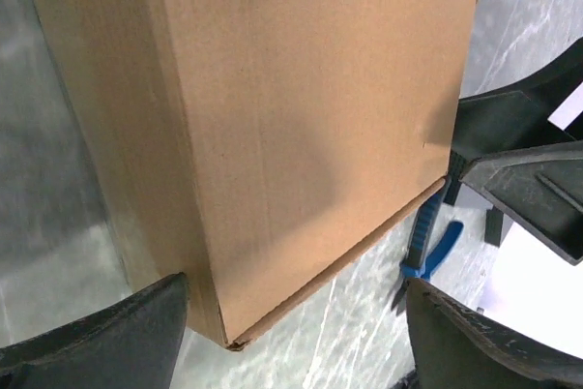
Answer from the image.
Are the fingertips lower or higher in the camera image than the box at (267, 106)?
lower

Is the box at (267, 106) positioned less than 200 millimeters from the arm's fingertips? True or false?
true

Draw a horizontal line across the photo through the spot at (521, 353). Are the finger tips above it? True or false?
true

